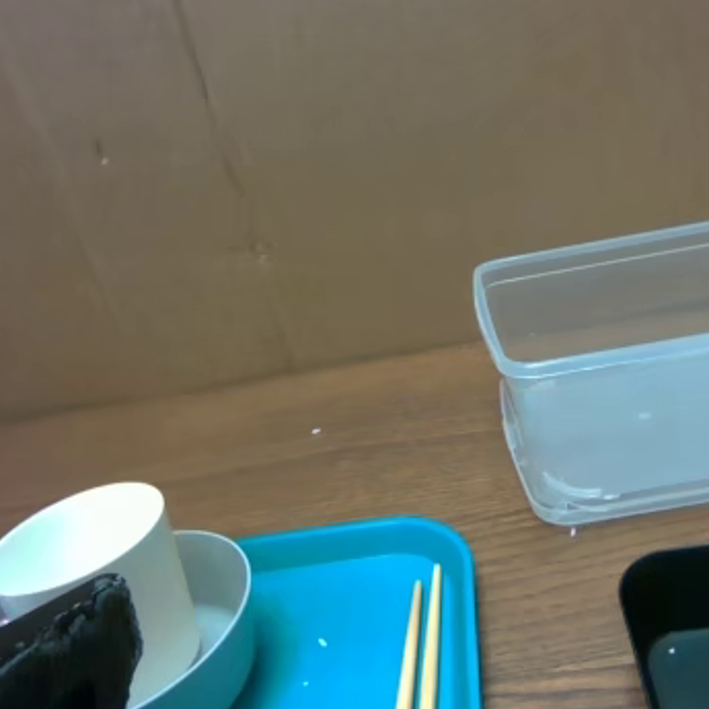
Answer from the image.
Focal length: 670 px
- What is the depth gap between the gripper fingertips and the cup at (99, 533), along the approach direction only?
A) 6.4in B) 12.0in C) 3.4in D) 22.6in
- A
- Euclidean distance, fingertips → the teal tray at (338, 574)?
A) 6.2in B) 41.0in C) 11.7in D) 21.9in
- C
- The cup at (99, 533): left or right of the hand?
A) right B) left
- B
